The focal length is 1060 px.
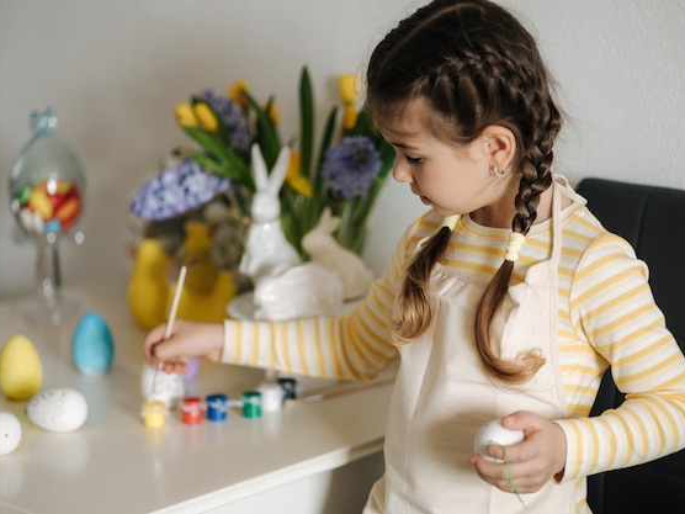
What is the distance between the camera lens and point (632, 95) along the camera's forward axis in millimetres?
1322

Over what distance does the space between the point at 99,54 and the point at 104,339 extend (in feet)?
3.01

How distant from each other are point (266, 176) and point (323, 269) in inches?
6.0

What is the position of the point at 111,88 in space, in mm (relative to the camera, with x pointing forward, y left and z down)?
(2212, 482, -352)

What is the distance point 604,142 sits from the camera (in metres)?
1.36

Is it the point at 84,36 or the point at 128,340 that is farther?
the point at 84,36

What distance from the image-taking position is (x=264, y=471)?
1193 mm

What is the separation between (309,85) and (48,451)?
656mm

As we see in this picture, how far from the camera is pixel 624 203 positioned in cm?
127

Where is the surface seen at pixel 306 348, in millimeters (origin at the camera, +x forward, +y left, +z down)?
(1321, 45, 114)

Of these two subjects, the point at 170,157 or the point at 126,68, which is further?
the point at 126,68

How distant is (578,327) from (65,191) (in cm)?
105

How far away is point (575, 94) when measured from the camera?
1.37m

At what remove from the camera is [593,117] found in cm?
136

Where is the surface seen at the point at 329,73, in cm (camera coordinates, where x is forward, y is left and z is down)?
(173, 2, -30)

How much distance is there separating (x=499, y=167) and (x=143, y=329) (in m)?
0.86

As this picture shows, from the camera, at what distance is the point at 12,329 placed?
5.59 feet

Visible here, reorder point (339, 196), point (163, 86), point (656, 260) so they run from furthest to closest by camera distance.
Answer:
point (163, 86) → point (339, 196) → point (656, 260)

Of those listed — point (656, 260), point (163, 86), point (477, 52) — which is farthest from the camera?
point (163, 86)

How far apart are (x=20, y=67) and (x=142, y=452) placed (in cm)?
148

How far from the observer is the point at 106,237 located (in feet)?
7.70

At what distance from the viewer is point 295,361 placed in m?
1.32

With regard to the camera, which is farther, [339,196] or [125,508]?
[339,196]
